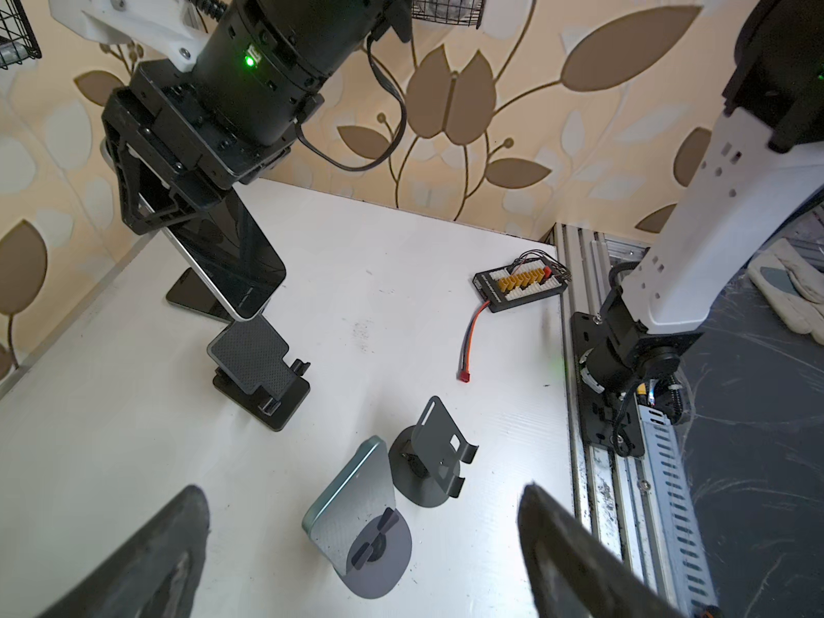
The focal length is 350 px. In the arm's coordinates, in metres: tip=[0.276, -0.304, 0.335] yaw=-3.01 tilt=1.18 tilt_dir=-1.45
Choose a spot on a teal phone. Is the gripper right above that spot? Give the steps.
Teal phone: at (354, 497)
Going straight down, the gripper lands at: (357, 587)
Gap right in the image ~ -0.004 m
Gap up in the image ~ 0.037 m
Image right, in the arm's axes = (cos(yaw), sin(yaw)) = (cos(-3.01), sin(-3.01)) = (-0.991, -0.131)
Image up, in the arm's axes = (-sin(yaw), cos(yaw)) = (0.131, -0.991)
Move = gap right * image right + gap up * image up = -0.004 * (-0.991, -0.131) + 0.037 * (0.131, -0.991) = (0.009, -0.036) m
Goal = tip + move = (0.276, -0.304) + (0.009, -0.036) = (0.285, -0.340) m
Distance to move = sqrt(0.009**2 + (-0.036)**2) = 0.037 m
Lined up (within 0.02 m)? 0.037 >= 0.02, so no
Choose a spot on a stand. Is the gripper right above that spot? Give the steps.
Stand: at (259, 371)
Going straight down, the gripper lands at: (357, 587)
Gap right in the image ~ -0.111 m
Gap up in the image ~ 0.171 m
Image right, in the arm's axes = (cos(yaw), sin(yaw)) = (cos(-3.01), sin(-3.01)) = (-0.991, -0.131)
Image up, in the arm's axes = (-sin(yaw), cos(yaw)) = (0.131, -0.991)
Move = gap right * image right + gap up * image up = -0.111 * (-0.991, -0.131) + 0.171 * (0.131, -0.991) = (0.132, -0.155) m
Goal = tip + move = (0.276, -0.304) + (0.132, -0.155) = (0.408, -0.459) m
Distance to move = sqrt(0.132**2 + (-0.155)**2) = 0.204 m
Lined up (within 0.02 m)? 0.204 >= 0.02, so no
